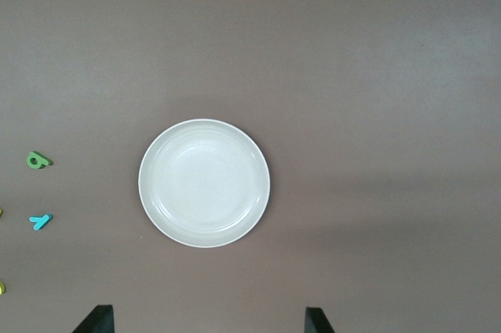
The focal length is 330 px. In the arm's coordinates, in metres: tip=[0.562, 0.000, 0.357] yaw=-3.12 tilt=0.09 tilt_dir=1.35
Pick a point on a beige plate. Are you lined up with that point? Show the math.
Beige plate: pixel (204, 182)
Spot straight below the gripper: (229, 188)
Offset right in the picture ≈ -0.040 m
Offset up in the picture ≈ 0.010 m
Picture right, in the arm's axes = (cos(yaw), sin(yaw)) = (cos(-3.12), sin(-3.12)) = (-1.000, -0.022)
Picture up, in the arm's axes = (-sin(yaw), cos(yaw)) = (0.022, -1.000)
Move = offset right × picture right + offset up × picture up = -0.040 × (-1.000, -0.022) + 0.010 × (0.022, -1.000) = (0.040, -0.009) m
Target = tip + move = (0.562, 0.000) + (0.040, -0.009) = (0.602, -0.009) m
Distance to move = √(0.040² + (-0.009)²) = 0.041 m
Lined up (within 0.02 m)? 0.041 ≥ 0.02, so no
